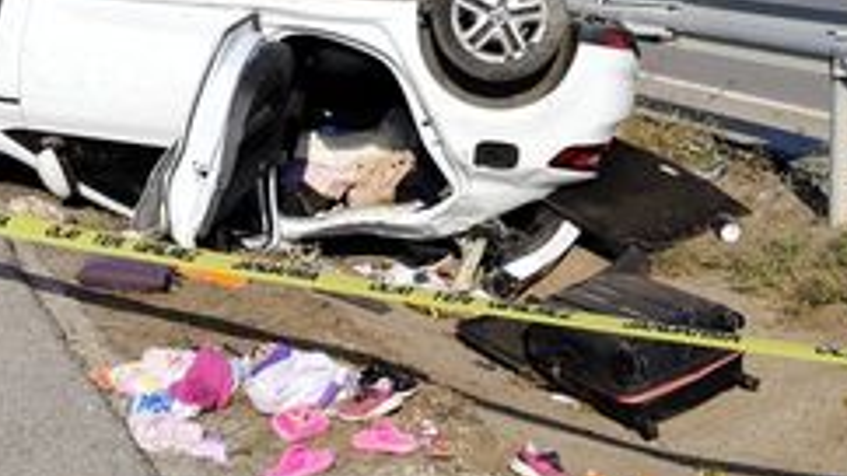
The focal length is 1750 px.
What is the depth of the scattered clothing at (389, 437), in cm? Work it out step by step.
Opposite edges: (350, 436), (420, 443)
Physical size ~ 19.7 cm
Size in the image = sqrt((420 - 350)**2 + (443 - 436)**2) = 70 px
Distance = focal length * physical size / size in the image = 1750 * 19.7 / 70 = 492.5 cm
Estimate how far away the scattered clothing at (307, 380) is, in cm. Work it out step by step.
Opposite edges: (242, 372), (353, 389)
Physical size ~ 34.1 cm
Size in the image = sqrt((353 - 242)**2 + (389 - 372)**2) = 112 px
Distance = focal length * physical size / size in the image = 1750 * 34.1 / 112 = 532.8 cm
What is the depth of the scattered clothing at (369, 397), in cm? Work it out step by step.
Opposite edges: (336, 416), (411, 380)
Physical size ~ 25.3 cm
Size in the image = sqrt((411 - 336)**2 + (416 - 380)**2) = 83 px
Distance = focal length * physical size / size in the image = 1750 * 25.3 / 83 = 533.4 cm
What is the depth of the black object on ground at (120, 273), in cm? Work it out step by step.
Opposite edges: (77, 270), (175, 281)
Physical size ~ 36.9 cm
Size in the image = sqrt((175 - 77)**2 + (281 - 270)**2) = 99 px
Distance = focal length * physical size / size in the image = 1750 * 36.9 / 99 = 652.3 cm
